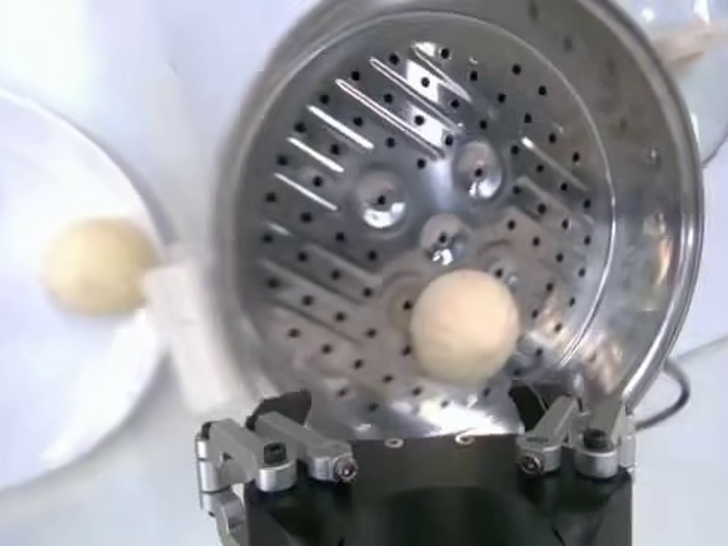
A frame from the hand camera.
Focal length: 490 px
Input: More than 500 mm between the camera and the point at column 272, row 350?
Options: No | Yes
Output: No
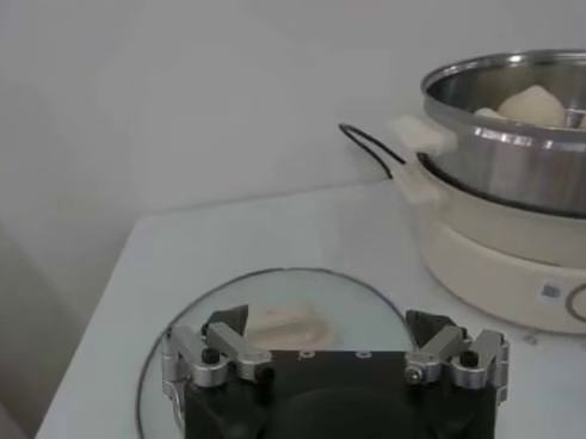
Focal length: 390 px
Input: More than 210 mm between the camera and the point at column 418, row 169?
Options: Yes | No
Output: Yes
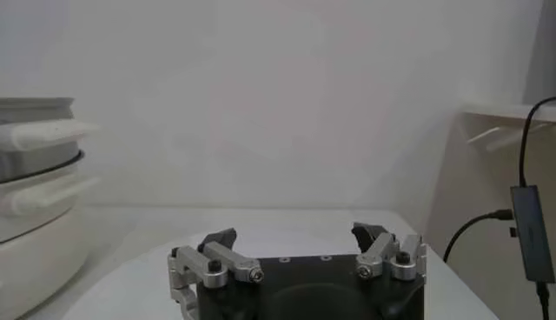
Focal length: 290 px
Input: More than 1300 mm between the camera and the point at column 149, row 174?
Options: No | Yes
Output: No
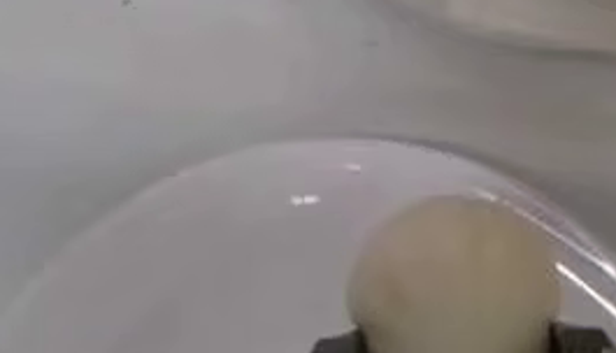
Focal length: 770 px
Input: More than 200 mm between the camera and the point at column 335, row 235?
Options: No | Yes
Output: Yes
